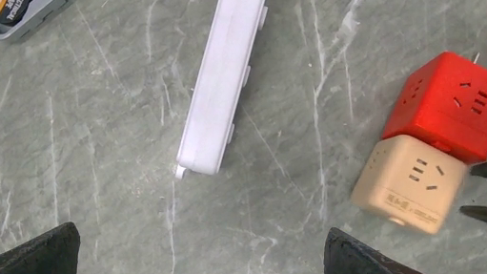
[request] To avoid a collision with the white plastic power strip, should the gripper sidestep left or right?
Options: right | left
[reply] left
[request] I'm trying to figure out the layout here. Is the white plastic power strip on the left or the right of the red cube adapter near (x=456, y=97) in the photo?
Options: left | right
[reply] left
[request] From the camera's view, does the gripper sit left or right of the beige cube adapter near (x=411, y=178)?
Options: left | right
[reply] left
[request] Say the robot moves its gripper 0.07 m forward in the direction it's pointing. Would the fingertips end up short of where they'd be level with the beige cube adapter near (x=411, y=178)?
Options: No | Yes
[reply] Yes
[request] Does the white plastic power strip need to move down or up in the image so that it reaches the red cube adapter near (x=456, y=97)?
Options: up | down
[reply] down
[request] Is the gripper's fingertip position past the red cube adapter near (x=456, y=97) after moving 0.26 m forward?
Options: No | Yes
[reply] Yes
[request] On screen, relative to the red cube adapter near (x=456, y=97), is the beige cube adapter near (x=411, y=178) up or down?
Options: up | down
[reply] down
